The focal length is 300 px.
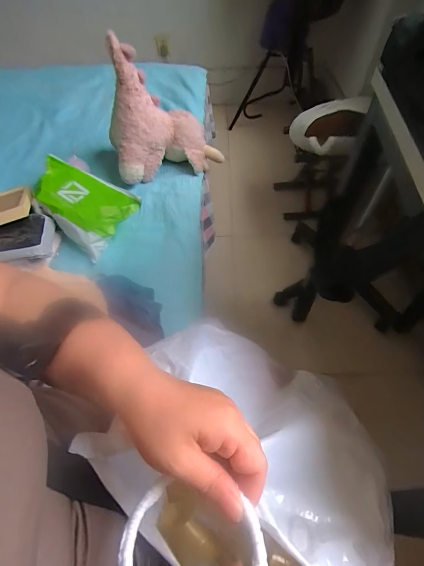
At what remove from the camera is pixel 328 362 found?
1091mm

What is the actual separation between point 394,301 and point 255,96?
130.8cm

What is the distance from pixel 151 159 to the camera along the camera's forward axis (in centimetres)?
78.0

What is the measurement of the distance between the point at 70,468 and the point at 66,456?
0.40 inches

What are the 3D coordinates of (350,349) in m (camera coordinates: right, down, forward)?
(0.488, 0.233, 1.066)

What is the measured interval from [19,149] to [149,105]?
1.653ft

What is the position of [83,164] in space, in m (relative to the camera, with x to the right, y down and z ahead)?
(-0.341, -0.312, 0.802)

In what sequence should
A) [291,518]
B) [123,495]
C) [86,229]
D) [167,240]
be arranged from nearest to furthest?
[291,518] < [123,495] < [86,229] < [167,240]

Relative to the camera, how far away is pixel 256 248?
4.386ft

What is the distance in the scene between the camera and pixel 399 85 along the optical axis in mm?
397

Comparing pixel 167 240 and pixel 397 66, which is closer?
pixel 397 66

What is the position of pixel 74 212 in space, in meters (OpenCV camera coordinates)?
(-0.286, -0.146, 0.632)

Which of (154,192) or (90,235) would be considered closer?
(90,235)

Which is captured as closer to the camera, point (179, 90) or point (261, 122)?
point (179, 90)

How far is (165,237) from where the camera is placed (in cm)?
70.3

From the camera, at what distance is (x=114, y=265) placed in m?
0.66

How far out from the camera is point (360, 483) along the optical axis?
291mm

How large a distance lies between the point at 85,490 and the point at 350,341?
39.52 inches

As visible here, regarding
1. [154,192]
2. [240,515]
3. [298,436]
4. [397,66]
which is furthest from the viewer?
[154,192]

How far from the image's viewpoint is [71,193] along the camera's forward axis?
656mm

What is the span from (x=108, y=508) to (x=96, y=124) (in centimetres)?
107.3

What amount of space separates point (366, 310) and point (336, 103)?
72.1 centimetres

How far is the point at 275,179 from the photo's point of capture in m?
1.55
